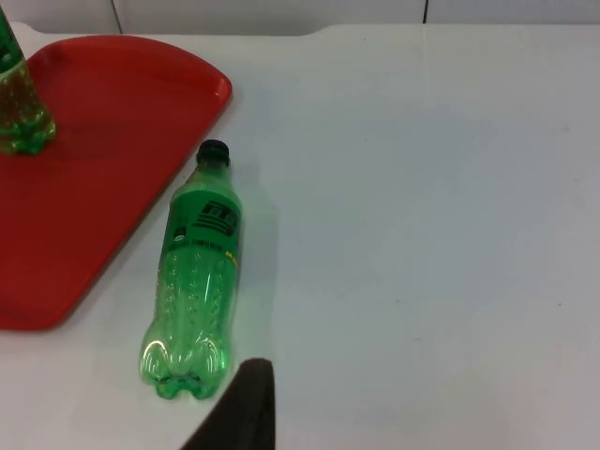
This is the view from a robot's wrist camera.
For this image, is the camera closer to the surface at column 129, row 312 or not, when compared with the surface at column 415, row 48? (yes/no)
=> yes
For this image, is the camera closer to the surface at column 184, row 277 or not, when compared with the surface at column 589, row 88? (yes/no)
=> yes
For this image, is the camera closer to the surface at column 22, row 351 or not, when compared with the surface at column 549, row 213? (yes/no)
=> yes
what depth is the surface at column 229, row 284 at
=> 43.8 centimeters
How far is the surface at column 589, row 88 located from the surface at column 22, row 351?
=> 61.3 centimeters
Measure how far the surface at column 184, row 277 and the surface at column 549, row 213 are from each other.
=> 32.7 centimeters
